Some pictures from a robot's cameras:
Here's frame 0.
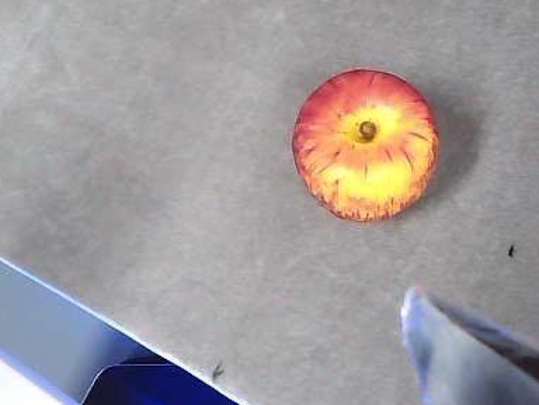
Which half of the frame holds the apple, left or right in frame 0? Right.
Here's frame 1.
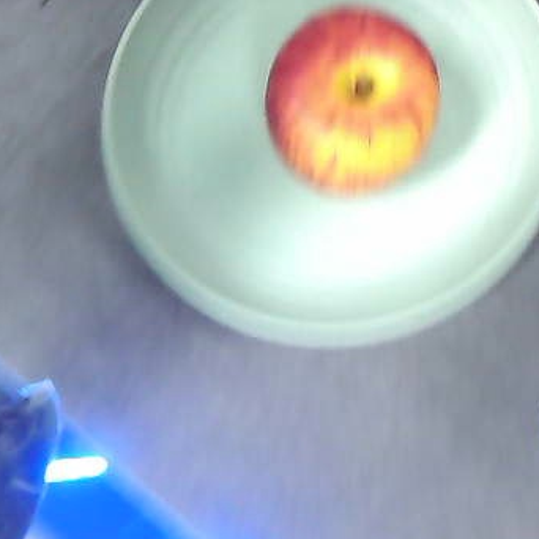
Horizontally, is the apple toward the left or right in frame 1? Right.
